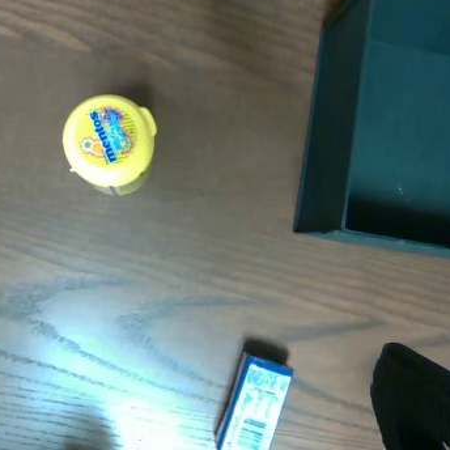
| width of the yellow round-lidded tub @ (110, 124) | 55 mm |
| the yellow round-lidded tub @ (110, 124) depth estimate | 257 mm |
